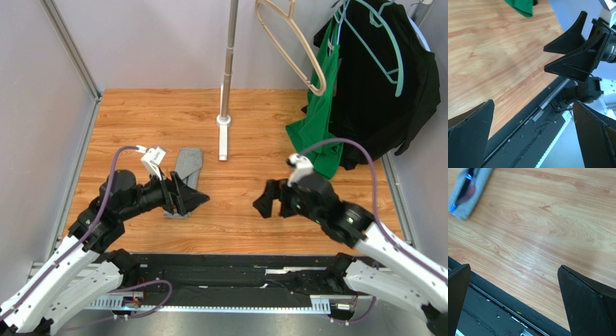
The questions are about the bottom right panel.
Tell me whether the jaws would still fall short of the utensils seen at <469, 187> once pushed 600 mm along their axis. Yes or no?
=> no
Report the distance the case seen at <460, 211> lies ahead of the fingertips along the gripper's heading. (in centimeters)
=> 23.0 cm
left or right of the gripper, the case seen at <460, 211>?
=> left
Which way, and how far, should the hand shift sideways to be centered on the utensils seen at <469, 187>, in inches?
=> left: 4.3 in
